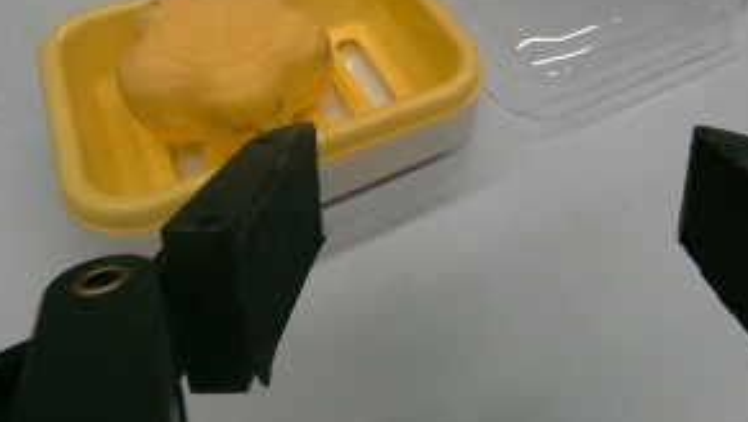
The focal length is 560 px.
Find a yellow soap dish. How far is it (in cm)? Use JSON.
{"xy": [391, 117], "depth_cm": 16.9}
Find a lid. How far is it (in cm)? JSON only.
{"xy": [592, 1], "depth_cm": 26.8}
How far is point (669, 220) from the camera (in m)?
0.194
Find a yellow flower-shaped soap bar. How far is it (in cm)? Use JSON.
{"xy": [230, 57], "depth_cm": 16.6}
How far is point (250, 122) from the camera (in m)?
0.165
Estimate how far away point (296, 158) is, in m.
0.085
